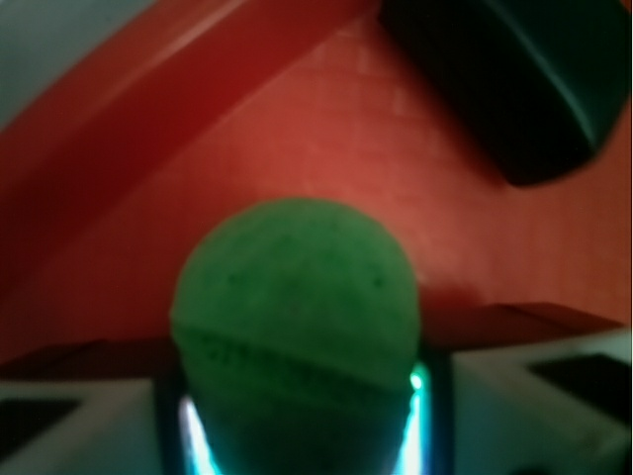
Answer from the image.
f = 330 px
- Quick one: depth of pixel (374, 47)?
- 8.1 cm
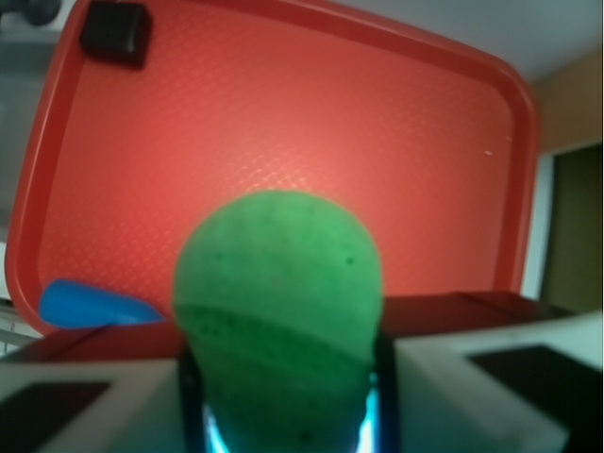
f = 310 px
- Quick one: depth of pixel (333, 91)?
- 25.9 cm
